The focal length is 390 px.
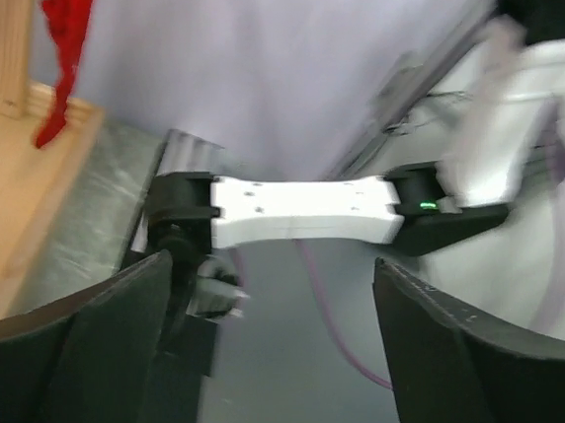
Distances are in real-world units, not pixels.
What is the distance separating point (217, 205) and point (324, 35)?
0.344 meters

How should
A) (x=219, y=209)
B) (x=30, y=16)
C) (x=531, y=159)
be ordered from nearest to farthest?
(x=219, y=209) < (x=30, y=16) < (x=531, y=159)

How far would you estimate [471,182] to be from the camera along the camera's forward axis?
385 millimetres

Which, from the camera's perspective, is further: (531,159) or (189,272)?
(531,159)

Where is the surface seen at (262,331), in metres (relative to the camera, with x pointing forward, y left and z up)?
(0.498, 0.026, -0.156)

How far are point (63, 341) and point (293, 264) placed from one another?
1.748 feet

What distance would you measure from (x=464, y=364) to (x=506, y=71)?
0.309 metres

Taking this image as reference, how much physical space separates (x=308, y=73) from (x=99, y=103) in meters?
0.344

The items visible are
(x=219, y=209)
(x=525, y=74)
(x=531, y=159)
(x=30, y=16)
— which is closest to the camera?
(x=525, y=74)

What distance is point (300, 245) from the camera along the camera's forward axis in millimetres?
646

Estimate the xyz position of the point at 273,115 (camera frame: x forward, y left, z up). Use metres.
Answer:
(0.665, 0.016, 0.164)

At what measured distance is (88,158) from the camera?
54.5 cm

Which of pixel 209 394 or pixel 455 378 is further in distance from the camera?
pixel 209 394

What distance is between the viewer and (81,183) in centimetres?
51.0

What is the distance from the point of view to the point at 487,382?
0.212 ft

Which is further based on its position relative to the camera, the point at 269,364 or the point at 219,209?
the point at 269,364

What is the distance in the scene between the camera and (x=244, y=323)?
492 mm

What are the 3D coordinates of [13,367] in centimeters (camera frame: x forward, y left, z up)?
(6.5, 4.6, -2.7)

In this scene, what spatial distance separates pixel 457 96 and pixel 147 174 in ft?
1.635

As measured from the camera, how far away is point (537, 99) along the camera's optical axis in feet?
1.048

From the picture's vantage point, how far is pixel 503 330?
0.077m

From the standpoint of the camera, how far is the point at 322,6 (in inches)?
21.64

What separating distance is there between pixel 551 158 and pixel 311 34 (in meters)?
0.427
